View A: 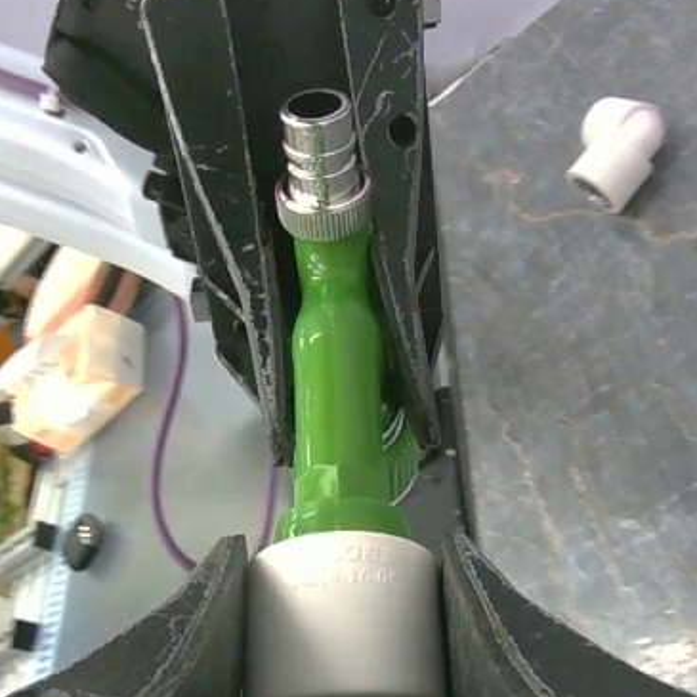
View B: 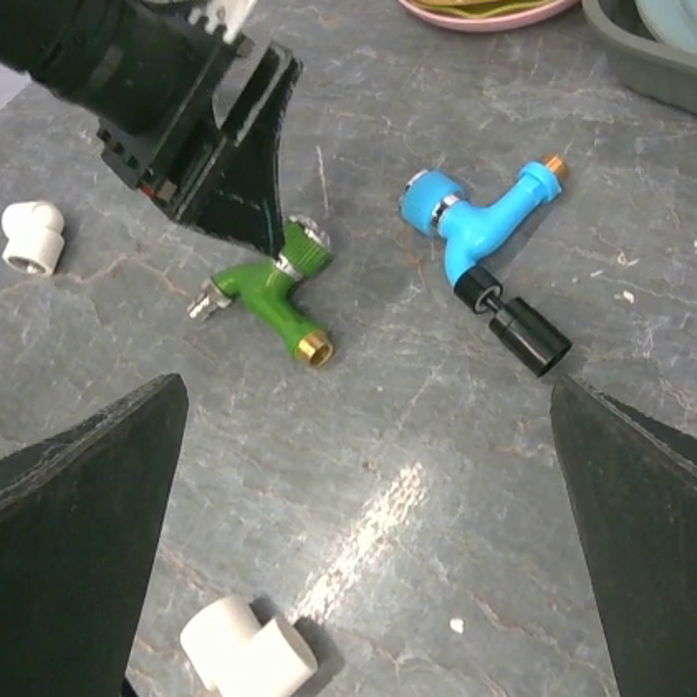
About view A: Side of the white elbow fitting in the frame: right.
